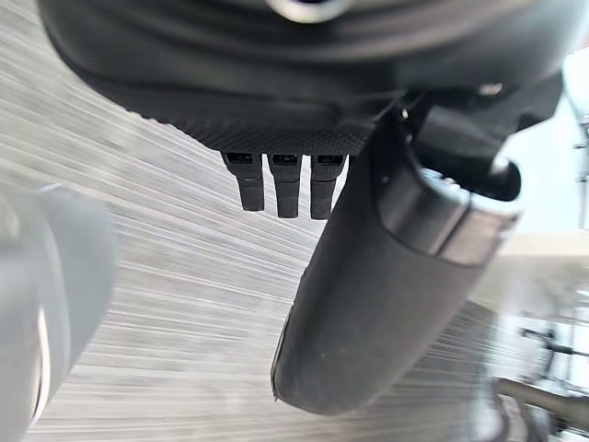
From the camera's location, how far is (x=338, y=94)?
0.05m

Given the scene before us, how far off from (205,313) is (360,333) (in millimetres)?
644

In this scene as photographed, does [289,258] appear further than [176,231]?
Yes

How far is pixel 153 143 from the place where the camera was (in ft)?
1.84

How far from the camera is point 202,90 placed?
1.85 inches

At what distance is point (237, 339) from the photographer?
68.6 cm

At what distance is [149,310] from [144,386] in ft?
0.52

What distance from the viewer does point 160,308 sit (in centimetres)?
57.9

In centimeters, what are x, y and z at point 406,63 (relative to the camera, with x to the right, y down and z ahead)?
(1.5, -2.6, 4.1)

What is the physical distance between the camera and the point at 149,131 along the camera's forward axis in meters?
0.56

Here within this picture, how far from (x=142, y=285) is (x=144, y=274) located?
2.3 centimetres

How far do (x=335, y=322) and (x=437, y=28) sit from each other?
57 mm

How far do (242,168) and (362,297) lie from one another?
9.6 cm

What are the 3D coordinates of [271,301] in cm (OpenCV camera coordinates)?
(-9.7, 18.5, 74.2)

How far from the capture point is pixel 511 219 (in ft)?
0.16

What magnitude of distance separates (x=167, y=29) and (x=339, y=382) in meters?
0.08

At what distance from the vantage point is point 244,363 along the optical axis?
2.293ft

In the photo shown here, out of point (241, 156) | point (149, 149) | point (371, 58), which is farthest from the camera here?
point (149, 149)

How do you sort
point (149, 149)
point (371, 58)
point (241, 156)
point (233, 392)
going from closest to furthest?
point (371, 58)
point (241, 156)
point (149, 149)
point (233, 392)

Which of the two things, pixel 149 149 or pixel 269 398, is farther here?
pixel 269 398

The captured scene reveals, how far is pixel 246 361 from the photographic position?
701 millimetres

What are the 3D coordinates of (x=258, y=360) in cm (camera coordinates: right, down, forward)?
(-13.0, 33.5, 72.1)

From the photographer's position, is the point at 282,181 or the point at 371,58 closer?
the point at 371,58
